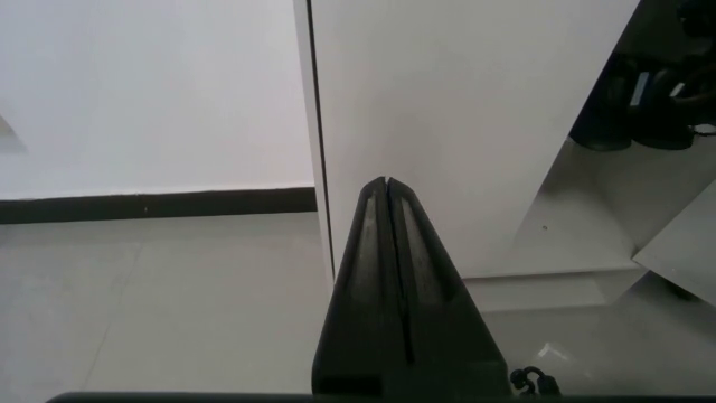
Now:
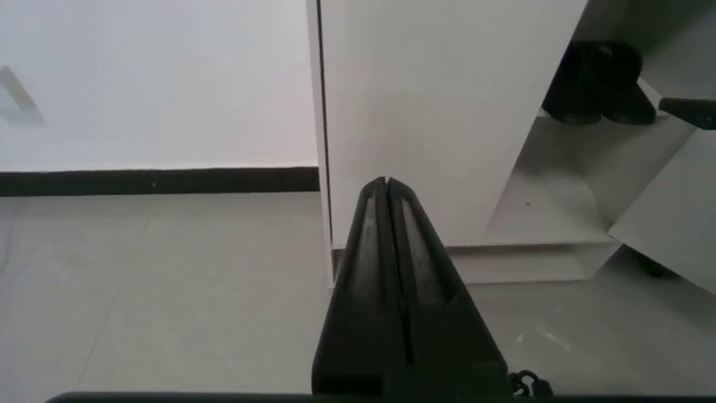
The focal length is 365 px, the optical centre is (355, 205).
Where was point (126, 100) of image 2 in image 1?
[112, 123]
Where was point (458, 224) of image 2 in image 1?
[471, 258]
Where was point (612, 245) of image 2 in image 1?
[637, 272]
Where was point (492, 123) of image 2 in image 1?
[512, 156]
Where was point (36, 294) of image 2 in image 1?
[21, 332]
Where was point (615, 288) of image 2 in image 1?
[641, 314]
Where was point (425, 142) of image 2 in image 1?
[436, 177]
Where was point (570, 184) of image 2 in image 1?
[591, 206]
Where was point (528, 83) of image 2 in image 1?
[555, 113]
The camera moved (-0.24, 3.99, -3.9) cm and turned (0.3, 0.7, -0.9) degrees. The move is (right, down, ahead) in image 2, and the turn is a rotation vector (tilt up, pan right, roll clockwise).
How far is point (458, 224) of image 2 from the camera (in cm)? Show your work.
Match in image 1: (471, 258)
Lens distortion: small
With the camera's turn undone = (471, 258) rotated by (-0.3, -0.7, 0.9) degrees = (465, 262)
Disparity in y = 262 - 224 = 38 px
Pixels from centre = 262 - 205 = 57 px
Depth = (focal length × move down - pixels from centre × move ahead) / disparity = (365 × 3.99 - 57 × (-3.9)) / 38 = (1456.35 - (-222.3)) / 38 = 1678.65 / 38 = 44.2 cm
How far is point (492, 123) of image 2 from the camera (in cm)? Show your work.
Match in image 1: (512, 156)
Lens distortion: small
With the camera's turn undone = (512, 156) rotated by (-0.3, -0.7, 0.9) degrees = (507, 161)
Disparity in y = 161 - 123 = 38 px
Pixels from centre = 161 - 205 = -44 px
Depth = (focal length × move down - pixels from centre × move ahead) / disparity = (365 × 3.99 - (-44) × (-3.9)) / 38 = (1456.35 - 171.6) / 38 = 1284.75 / 38 = 33.8 cm
